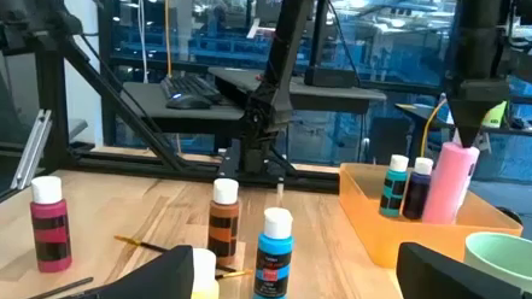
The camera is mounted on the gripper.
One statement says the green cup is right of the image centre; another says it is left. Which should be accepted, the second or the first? the first
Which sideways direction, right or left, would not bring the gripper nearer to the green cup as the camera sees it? left
